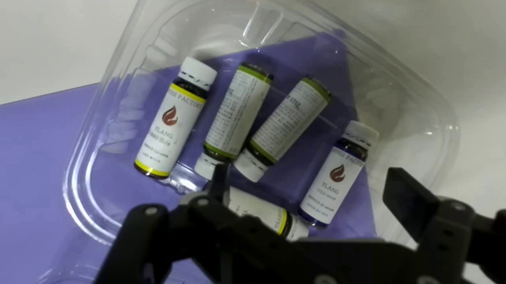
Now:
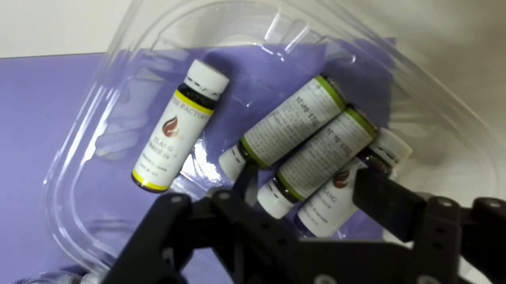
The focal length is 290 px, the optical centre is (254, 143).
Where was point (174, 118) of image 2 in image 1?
[173, 108]
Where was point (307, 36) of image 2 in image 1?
[280, 25]
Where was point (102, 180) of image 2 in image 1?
[107, 174]
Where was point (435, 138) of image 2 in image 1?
[392, 105]
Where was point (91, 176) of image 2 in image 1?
[97, 171]
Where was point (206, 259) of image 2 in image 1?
hidden
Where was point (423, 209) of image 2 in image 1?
on the gripper
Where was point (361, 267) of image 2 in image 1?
on the gripper
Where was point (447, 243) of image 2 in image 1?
on the gripper
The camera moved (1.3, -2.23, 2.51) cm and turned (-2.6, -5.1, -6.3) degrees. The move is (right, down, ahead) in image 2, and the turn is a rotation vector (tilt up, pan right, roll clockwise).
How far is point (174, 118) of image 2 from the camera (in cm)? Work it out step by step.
Same point in image 1: (173, 108)
Lens distortion: small
Without the rotation = (173, 108) rotated by (2.6, 5.1, 6.3) degrees = (205, 88)
Disparity in x = 205 - 174 = 31 px
Pixels from centre = 205 - 254 = -49 px
Depth = (focal length * move right - pixels from centre * move ahead) / disparity = (290 * 1.3 - (-49) * 2.51) / 31 = (377 - (-122.99)) / 31 = 499.99 / 31 = 16.1 cm
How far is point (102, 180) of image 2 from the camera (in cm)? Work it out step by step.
Same point in image 1: (107, 174)
Lens distortion: small
Without the rotation = (107, 174) rotated by (2.6, 5.1, 6.3) degrees = (137, 146)
Disparity in x = 137 - 102 = 35 px
Pixels from centre = 137 - 254 = -117 px
Depth = (focal length * move right - pixels from centre * move ahead) / disparity = (290 * 1.3 - (-117) * 2.51) / 35 = (377 - (-293.67)) / 35 = 670.67 / 35 = 19.2 cm
